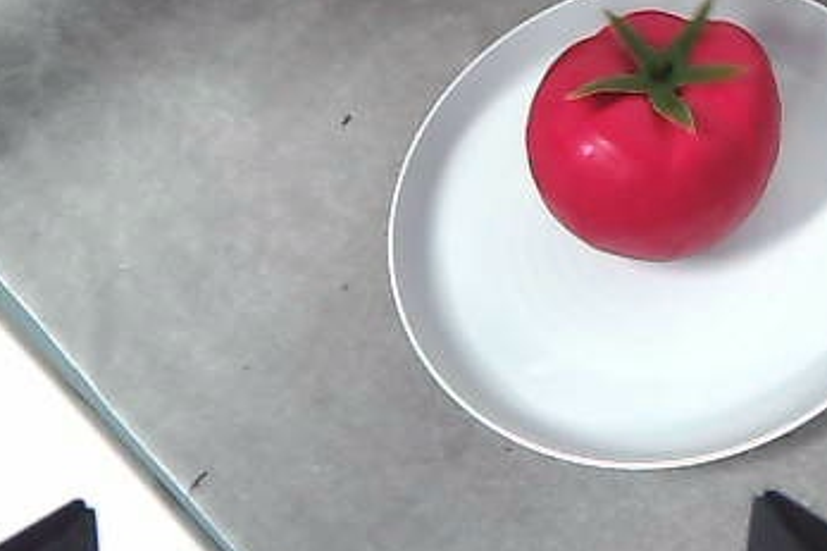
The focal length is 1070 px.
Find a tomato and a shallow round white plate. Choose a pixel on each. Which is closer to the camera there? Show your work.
Tomato: at (656, 113), depth ≈ 31.8 cm
Shallow round white plate: at (604, 358), depth ≈ 36.6 cm
Compare the depths: 31.8 < 36.6
Closer to the camera: tomato
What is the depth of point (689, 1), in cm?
39.7
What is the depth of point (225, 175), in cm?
46.3
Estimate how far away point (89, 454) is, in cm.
43.5
